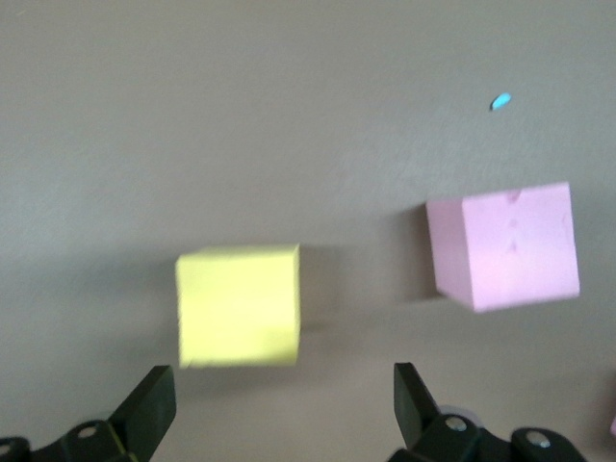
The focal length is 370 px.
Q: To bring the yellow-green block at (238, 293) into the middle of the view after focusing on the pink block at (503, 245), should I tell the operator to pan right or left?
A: left
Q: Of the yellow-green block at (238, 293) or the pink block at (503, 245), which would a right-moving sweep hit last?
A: the pink block
